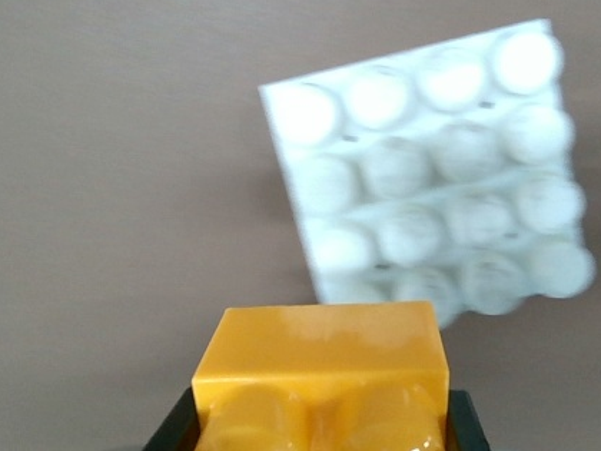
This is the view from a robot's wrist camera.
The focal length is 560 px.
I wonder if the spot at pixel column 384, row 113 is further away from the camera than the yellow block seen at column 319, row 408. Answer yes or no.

Yes.

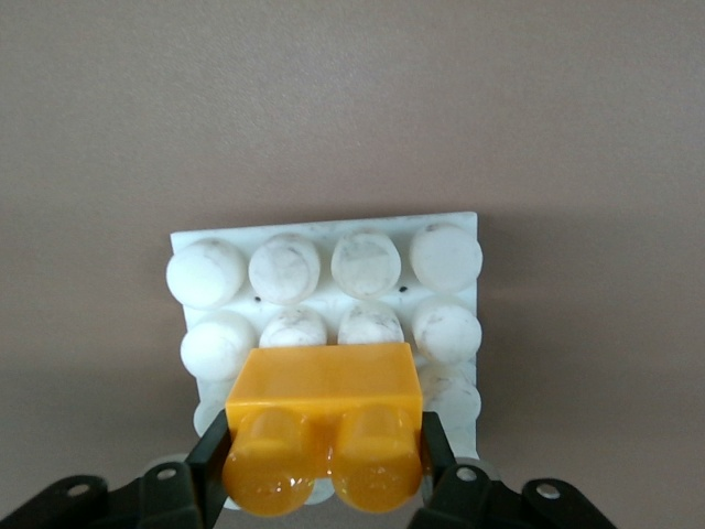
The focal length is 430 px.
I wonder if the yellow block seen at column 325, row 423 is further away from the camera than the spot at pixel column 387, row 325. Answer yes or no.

No.

